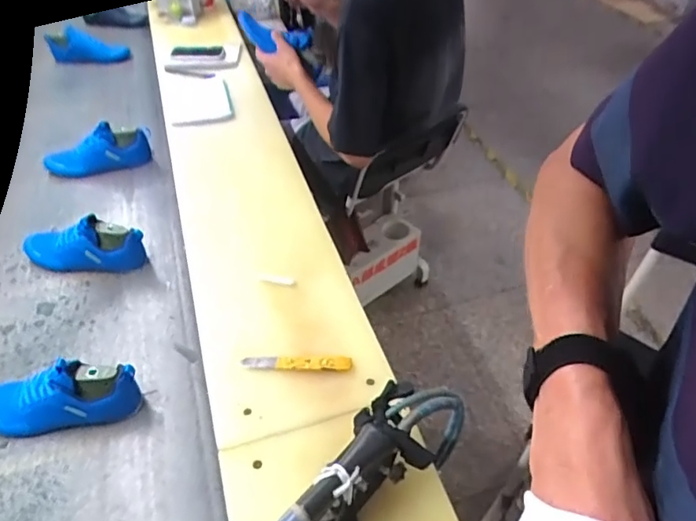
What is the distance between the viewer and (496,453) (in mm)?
1464

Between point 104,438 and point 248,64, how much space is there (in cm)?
113.7

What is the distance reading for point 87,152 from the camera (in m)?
1.259

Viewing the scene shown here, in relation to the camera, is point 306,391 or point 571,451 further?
point 306,391

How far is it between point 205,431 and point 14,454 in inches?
10.88

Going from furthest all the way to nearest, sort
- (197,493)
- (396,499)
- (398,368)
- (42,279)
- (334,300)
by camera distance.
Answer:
(398,368) → (42,279) → (334,300) → (197,493) → (396,499)

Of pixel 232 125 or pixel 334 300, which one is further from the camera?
pixel 232 125

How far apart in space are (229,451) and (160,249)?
1.695 ft

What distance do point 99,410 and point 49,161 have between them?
79.6 cm

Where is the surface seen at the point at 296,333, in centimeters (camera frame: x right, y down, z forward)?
(-8.5, 12.2, 86.5)

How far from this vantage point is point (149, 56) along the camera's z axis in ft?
5.513

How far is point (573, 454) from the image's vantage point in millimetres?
268

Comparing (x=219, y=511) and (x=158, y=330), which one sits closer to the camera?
(x=219, y=511)

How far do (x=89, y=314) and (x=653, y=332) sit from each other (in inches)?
72.19

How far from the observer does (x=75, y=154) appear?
4.171 ft

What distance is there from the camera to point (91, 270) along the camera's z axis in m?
1.038

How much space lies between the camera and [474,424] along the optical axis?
5.074ft

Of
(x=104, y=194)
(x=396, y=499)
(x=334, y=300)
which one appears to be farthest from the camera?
(x=104, y=194)

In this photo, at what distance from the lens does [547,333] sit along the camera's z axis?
1.073 feet

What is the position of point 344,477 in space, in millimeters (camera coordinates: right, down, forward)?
(-4, 239, 575)

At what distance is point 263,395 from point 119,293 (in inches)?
16.65

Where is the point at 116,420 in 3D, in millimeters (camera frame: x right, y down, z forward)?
(-348, 240, 785)

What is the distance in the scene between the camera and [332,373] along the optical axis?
787 millimetres
